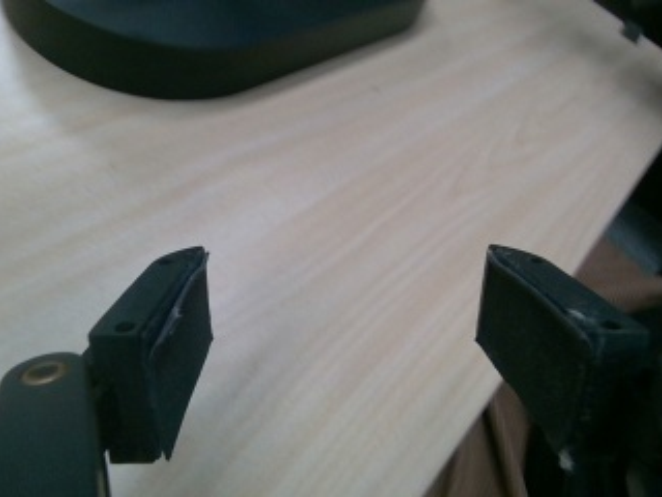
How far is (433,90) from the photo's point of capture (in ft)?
0.957

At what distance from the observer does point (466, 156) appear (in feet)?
0.867

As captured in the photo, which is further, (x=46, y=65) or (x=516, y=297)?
(x=46, y=65)

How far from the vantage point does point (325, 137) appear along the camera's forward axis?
23.1 cm

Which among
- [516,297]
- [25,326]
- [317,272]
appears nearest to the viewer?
[516,297]

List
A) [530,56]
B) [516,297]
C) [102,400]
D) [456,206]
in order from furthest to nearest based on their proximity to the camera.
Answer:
[530,56]
[456,206]
[516,297]
[102,400]

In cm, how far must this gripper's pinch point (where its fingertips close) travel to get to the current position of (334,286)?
7.1

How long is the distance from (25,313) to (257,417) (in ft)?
0.267

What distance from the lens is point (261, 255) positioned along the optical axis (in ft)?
0.589

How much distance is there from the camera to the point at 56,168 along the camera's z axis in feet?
0.549

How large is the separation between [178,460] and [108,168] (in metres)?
0.115

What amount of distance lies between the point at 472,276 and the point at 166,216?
0.139 m

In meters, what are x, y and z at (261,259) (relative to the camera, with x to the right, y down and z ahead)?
(-0.028, 0.005, 0.179)

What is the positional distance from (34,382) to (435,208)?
19.8 centimetres

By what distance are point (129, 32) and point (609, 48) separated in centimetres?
44.5

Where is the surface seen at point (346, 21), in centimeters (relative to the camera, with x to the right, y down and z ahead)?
(0.8, -12.7, 25.2)

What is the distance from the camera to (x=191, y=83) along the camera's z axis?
0.203m

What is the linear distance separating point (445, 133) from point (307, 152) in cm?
9.6

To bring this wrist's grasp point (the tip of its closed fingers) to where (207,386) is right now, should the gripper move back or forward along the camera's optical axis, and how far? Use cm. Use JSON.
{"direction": "forward", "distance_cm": 3.1}

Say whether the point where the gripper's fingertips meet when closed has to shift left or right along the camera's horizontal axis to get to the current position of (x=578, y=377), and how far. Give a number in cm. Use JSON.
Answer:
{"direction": "right", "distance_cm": 3.6}

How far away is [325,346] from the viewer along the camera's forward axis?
168mm

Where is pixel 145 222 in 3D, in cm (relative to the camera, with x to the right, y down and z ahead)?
(-7.2, -1.0, 16.9)

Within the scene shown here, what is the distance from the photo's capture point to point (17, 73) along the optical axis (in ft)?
0.603

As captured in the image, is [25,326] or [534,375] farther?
[25,326]

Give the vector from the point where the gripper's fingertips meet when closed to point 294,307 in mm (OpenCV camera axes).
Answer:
(-16, 15, 58)

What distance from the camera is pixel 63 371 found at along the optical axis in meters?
0.064

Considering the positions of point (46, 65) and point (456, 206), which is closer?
point (46, 65)
